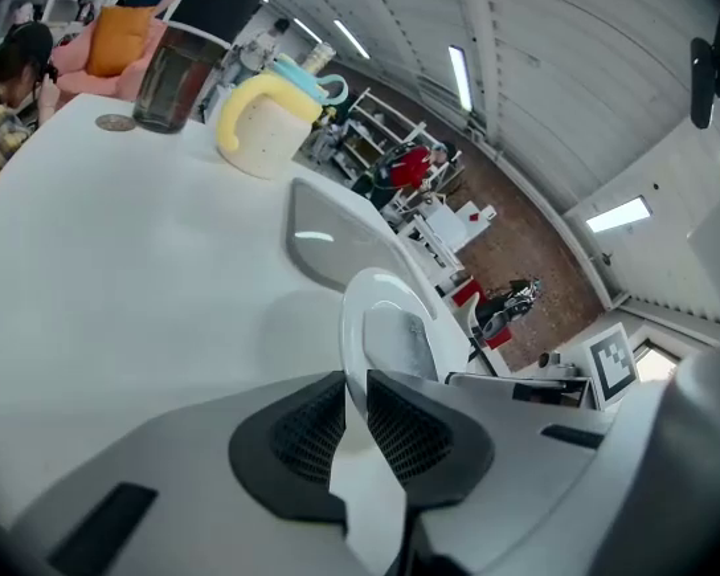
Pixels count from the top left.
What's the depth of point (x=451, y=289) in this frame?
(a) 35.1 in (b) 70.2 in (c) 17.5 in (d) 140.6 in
(d) 140.6 in
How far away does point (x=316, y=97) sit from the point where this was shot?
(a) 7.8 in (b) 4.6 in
(a) 7.8 in
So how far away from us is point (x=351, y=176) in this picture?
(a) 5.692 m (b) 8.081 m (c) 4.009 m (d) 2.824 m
(c) 4.009 m
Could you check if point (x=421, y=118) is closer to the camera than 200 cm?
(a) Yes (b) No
(b) No
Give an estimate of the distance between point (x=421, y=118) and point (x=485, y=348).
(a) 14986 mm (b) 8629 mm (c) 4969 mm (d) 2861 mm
(c) 4969 mm
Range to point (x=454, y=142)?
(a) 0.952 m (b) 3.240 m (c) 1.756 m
(b) 3.240 m
